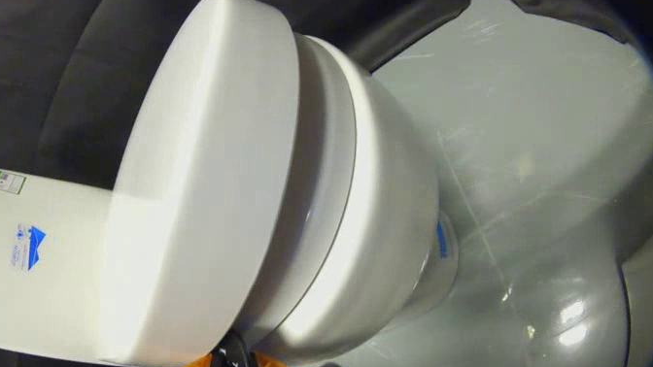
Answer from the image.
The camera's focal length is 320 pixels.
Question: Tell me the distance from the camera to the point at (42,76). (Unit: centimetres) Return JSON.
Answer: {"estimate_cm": 44.0}

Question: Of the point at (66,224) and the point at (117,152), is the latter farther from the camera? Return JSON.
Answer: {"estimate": true}

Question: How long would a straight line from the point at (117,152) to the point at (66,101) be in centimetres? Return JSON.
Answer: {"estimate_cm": 22.1}

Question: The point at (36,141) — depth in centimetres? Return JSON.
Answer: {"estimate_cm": 56.1}

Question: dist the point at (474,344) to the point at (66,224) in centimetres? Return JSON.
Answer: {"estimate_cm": 67.6}

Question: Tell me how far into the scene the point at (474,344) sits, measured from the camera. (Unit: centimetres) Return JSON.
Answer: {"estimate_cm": 36.5}

